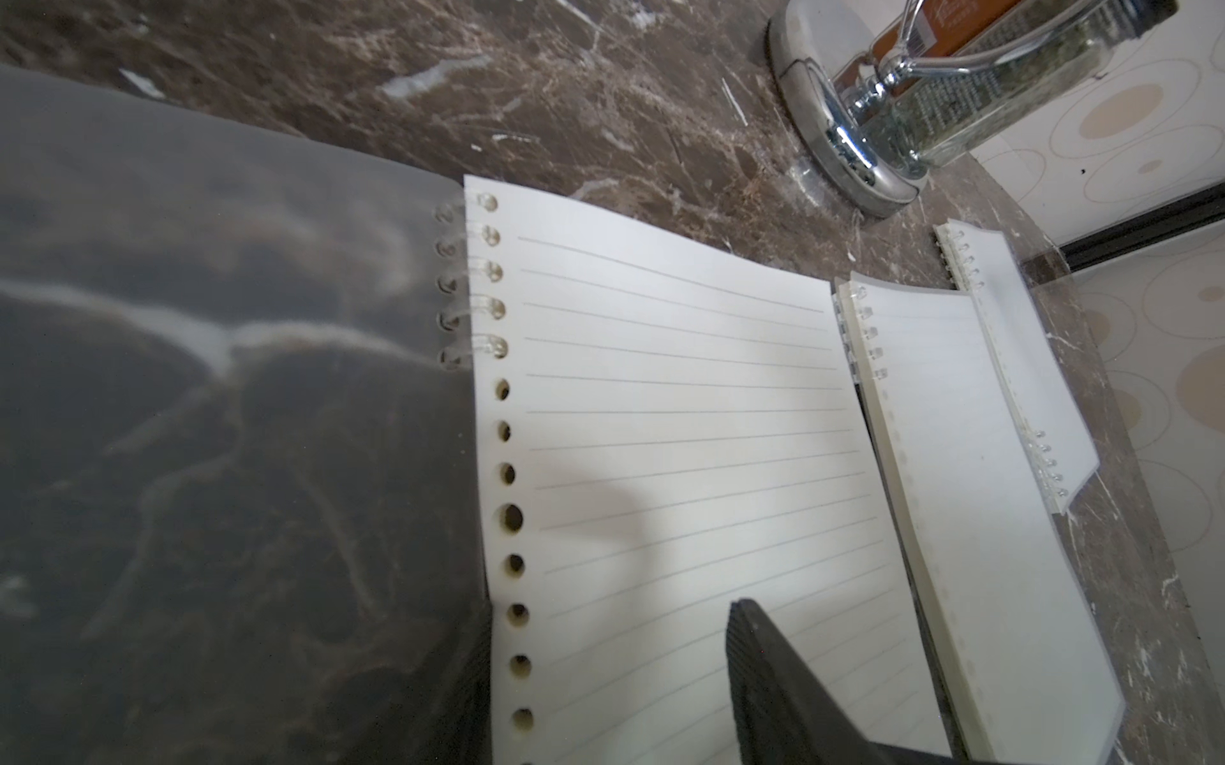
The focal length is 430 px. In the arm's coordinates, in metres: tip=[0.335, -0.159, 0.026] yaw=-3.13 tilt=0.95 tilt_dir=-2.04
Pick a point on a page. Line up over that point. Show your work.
Page: at (683, 487)
Where the gripper would land: (574, 614)
Gap right in the picture: about 0.037 m
Gap up in the picture: about 0.031 m
Picture right, in the arm's axes = (cos(yaw), sin(yaw)) = (cos(-3.13), sin(-3.13)) = (-1.000, -0.012)
Picture up, in the arm's axes = (-sin(yaw), cos(yaw)) = (0.012, -1.000)
Move = gap right * picture right + gap up * picture up = 0.037 * (-1.000, -0.012) + 0.031 * (0.012, -1.000) = (-0.037, -0.031) m
Goal = tip + move = (0.335, -0.159) + (-0.037, -0.031) = (0.298, -0.190) m
Length of the move = sqrt((-0.037)^2 + (-0.031)^2) = 0.048 m
Already lined up (within 0.02 m)? 0.048 >= 0.02, so no
